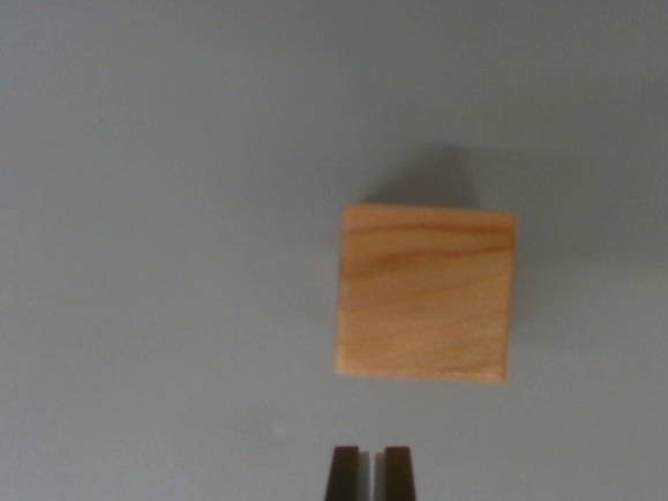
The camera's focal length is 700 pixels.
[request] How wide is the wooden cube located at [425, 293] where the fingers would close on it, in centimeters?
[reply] Approximately 4.5 centimeters
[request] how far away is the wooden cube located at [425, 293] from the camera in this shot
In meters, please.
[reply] Approximately 0.180 meters
